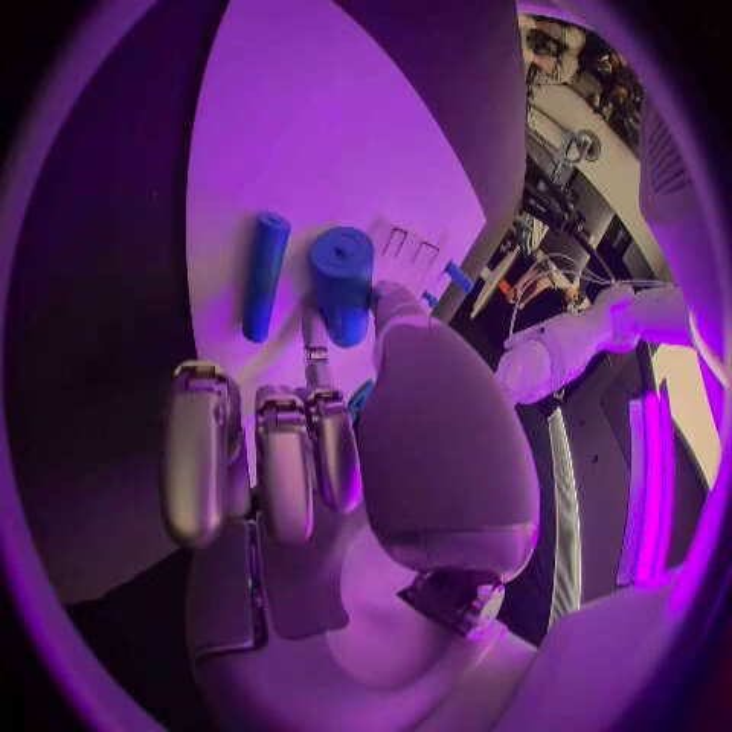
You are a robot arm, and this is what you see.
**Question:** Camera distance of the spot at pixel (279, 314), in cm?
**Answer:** About 11.6 centimetres from the camera.

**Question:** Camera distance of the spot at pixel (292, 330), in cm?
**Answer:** About 13.3 centimetres from the camera.

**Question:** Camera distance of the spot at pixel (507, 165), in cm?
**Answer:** About 20.8 centimetres from the camera.

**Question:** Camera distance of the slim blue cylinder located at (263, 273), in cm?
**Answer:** About 7.6 centimetres from the camera.

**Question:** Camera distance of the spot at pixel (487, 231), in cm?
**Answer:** About 33.3 centimetres from the camera.

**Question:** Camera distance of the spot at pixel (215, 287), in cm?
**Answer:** About 7.5 centimetres from the camera.

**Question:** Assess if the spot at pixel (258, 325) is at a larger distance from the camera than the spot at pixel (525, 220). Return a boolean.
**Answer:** false

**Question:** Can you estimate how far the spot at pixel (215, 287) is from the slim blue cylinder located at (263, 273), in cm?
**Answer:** Close to 2.4 centimetres.

